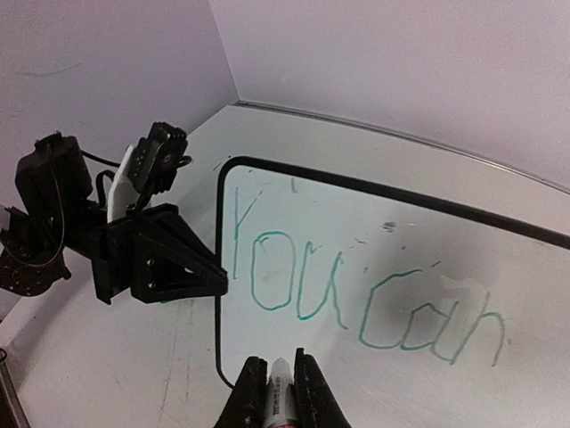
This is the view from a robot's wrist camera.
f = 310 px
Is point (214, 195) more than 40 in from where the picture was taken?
No.
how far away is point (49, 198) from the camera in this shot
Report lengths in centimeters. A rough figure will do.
22 cm.
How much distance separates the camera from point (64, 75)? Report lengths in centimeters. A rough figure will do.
39 cm.
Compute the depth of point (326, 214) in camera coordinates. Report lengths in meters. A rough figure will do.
0.17 m.
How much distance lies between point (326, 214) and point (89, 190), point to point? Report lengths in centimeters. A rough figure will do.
22 cm.
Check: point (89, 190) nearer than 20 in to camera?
Yes.
